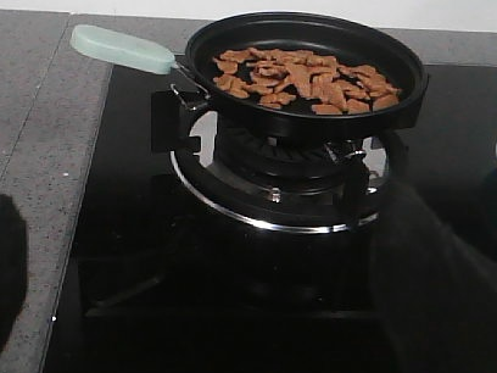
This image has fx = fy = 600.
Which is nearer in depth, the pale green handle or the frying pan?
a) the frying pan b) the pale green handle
b)
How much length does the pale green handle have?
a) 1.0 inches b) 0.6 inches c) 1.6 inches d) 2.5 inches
d)
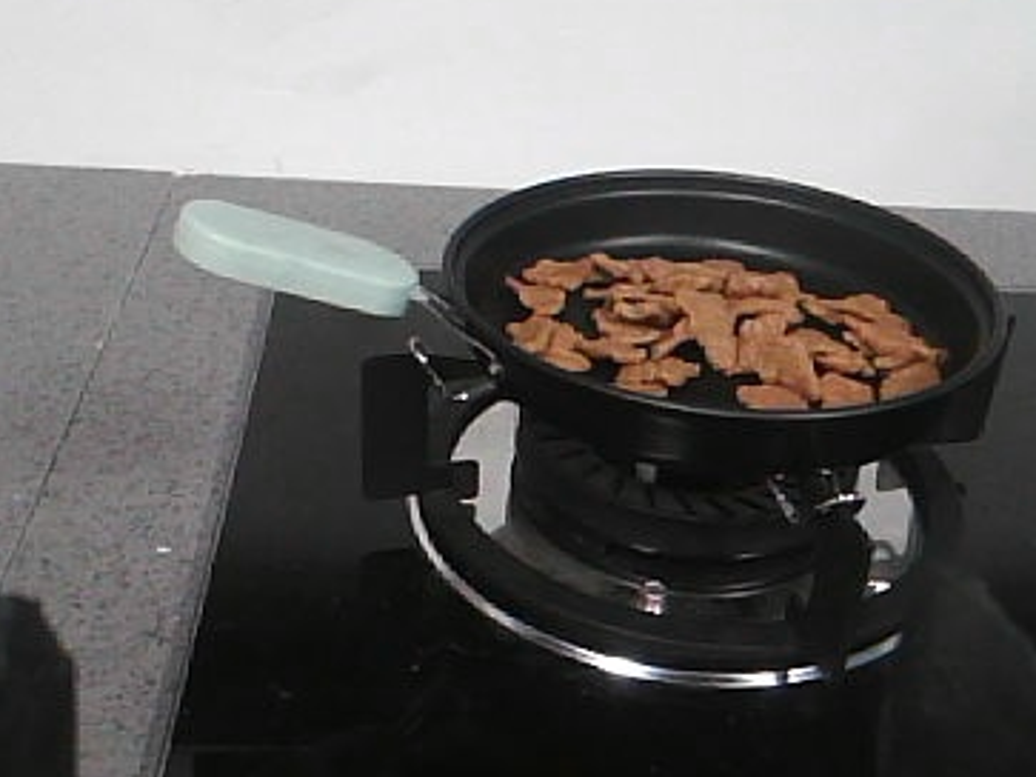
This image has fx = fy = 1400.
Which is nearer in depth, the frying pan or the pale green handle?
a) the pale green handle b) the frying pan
a)
